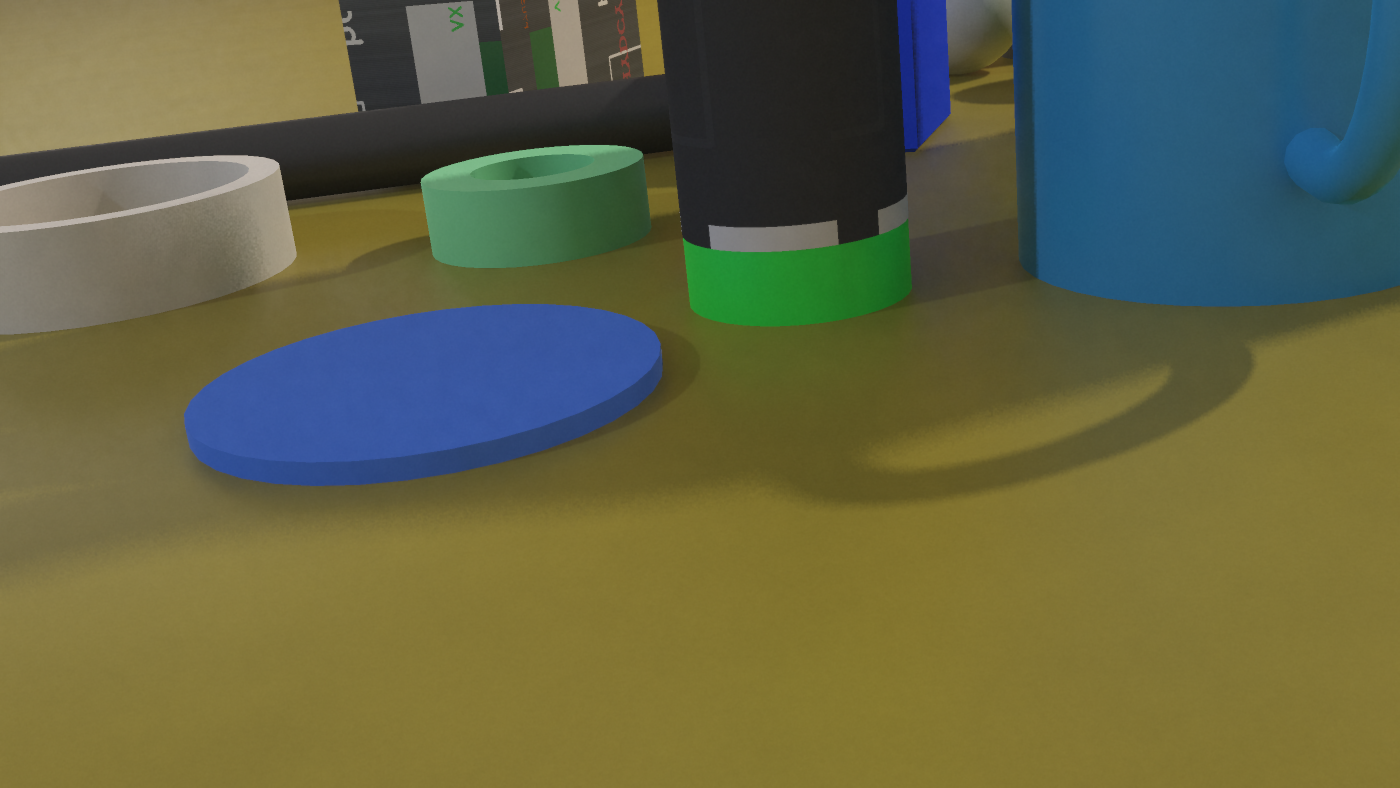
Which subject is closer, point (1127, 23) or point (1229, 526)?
point (1229, 526)

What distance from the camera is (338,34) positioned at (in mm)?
1154

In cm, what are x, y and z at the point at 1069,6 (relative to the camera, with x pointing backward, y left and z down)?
(-26.7, -6.8, -7.1)

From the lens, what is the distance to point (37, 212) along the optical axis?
0.400m

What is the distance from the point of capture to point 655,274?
0.331m

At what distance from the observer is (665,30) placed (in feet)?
0.916

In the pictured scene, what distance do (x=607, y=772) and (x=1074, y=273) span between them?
173 mm

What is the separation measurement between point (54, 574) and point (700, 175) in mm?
137

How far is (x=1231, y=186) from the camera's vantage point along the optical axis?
0.850ft

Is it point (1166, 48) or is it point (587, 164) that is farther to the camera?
point (587, 164)

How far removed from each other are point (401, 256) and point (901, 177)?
5.79 inches

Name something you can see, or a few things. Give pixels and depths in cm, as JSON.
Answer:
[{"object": "coaster", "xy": [423, 394], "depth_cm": 25.2}]

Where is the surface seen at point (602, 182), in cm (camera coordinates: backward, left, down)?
(-35.2, 2.4, -5.1)

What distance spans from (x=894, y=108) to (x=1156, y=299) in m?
0.061

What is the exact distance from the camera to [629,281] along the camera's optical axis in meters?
0.328

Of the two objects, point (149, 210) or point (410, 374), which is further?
point (149, 210)

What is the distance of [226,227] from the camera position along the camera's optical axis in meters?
0.353

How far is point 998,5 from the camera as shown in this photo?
0.555m
